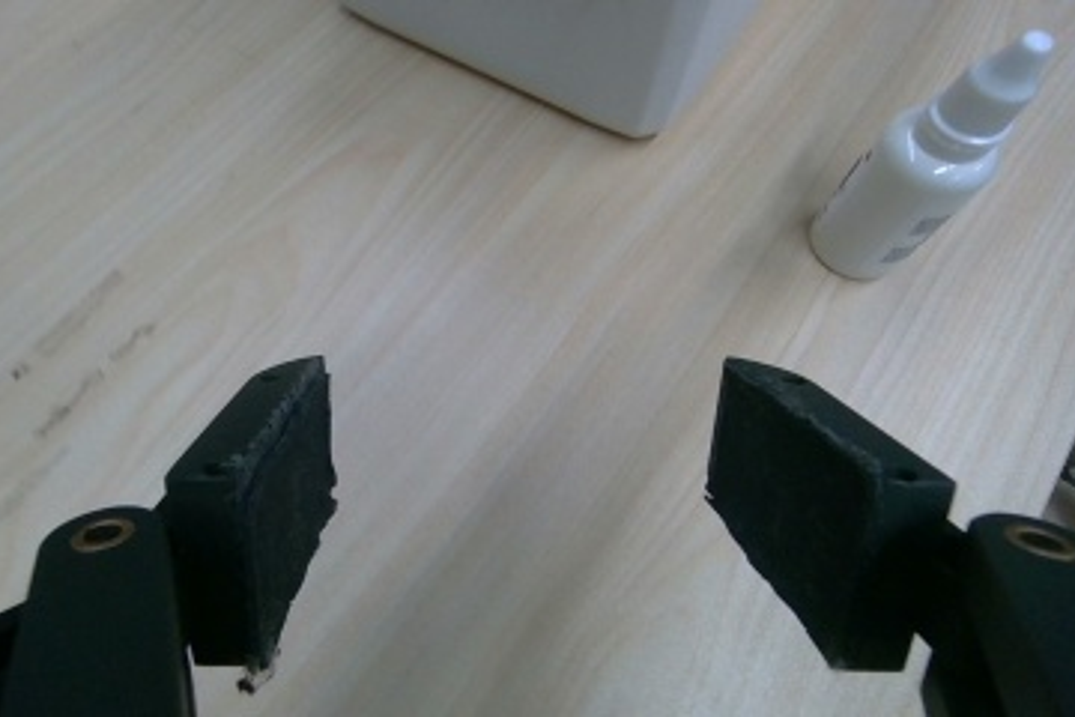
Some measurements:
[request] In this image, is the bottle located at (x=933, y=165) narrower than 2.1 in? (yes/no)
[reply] yes
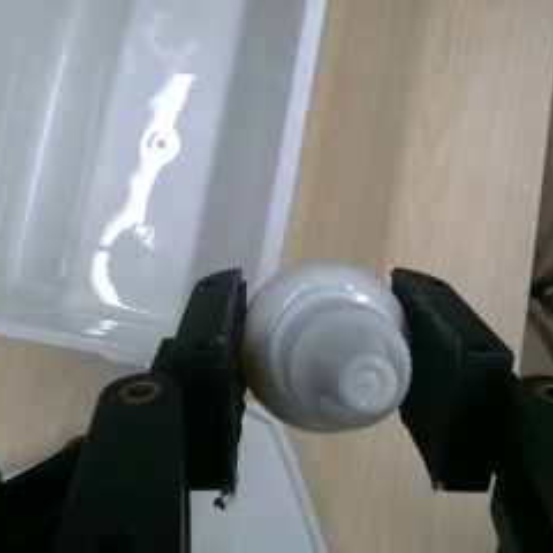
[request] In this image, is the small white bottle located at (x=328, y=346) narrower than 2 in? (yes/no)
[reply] yes
